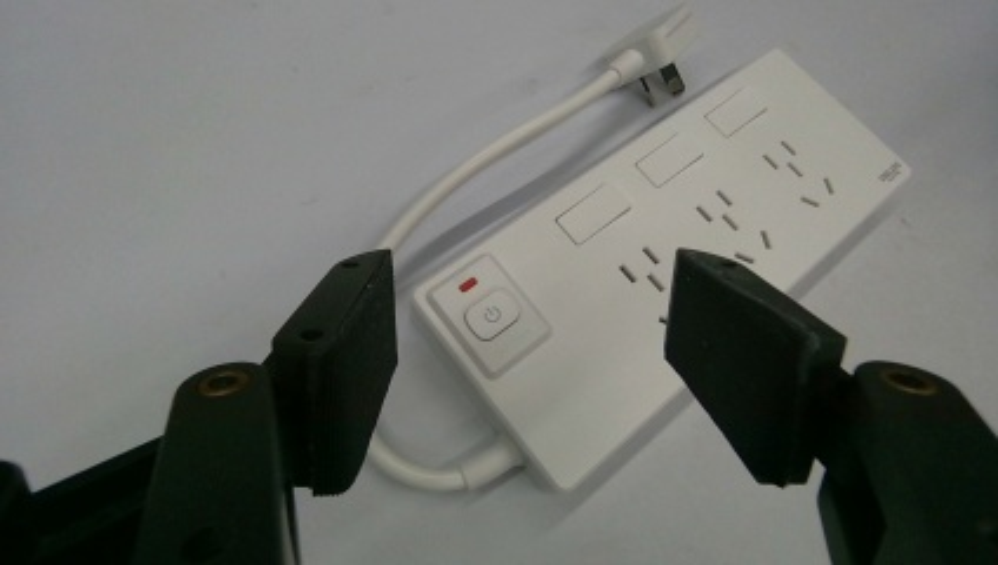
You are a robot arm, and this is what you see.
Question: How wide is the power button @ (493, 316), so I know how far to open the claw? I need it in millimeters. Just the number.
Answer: 18

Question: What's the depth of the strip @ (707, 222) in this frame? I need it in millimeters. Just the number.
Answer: 202

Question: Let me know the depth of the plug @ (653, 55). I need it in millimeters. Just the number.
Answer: 224

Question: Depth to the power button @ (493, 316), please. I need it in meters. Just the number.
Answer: 0.177

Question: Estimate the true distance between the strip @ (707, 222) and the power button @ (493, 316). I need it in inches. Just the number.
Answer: 3.7

